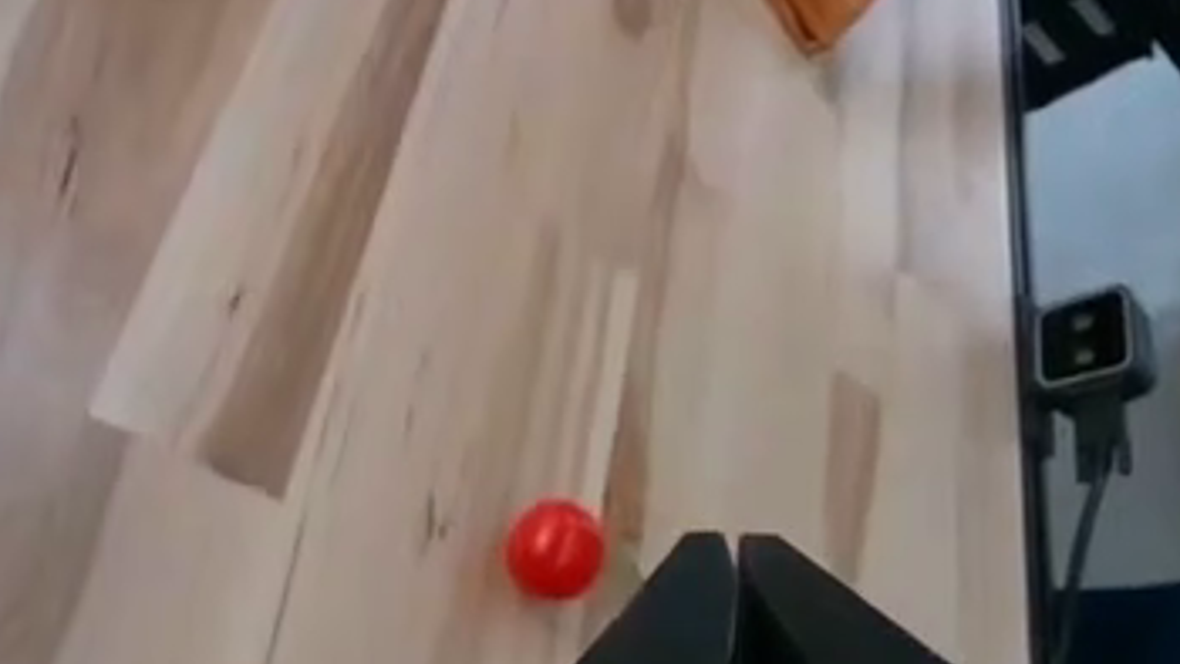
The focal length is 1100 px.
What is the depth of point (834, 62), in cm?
47.6
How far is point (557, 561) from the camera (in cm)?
26.9
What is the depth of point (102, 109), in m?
0.235
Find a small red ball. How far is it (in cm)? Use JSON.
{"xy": [554, 551], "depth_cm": 27.0}
